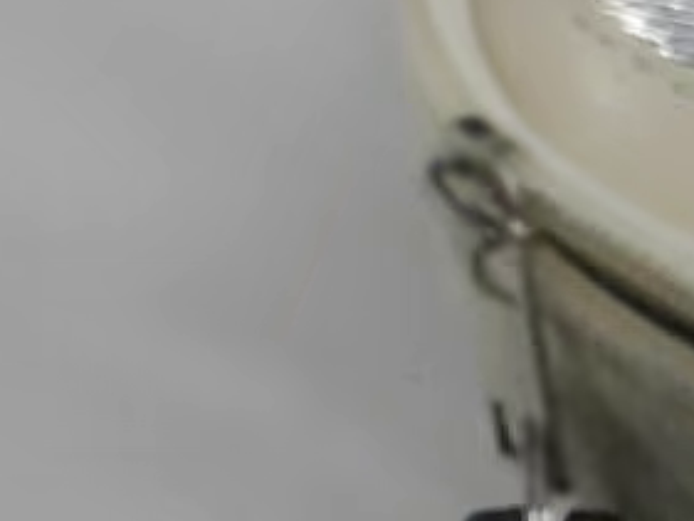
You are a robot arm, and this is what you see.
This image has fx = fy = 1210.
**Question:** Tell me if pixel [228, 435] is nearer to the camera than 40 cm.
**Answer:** Yes

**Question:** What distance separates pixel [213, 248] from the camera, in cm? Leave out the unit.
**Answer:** 25

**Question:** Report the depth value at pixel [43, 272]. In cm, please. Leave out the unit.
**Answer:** 25

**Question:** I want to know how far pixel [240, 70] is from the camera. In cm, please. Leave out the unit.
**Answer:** 27

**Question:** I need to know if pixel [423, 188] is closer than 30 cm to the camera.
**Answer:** Yes

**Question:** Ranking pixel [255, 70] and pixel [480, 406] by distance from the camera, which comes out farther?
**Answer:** pixel [255, 70]

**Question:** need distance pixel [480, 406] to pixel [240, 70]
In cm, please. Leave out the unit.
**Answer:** 9

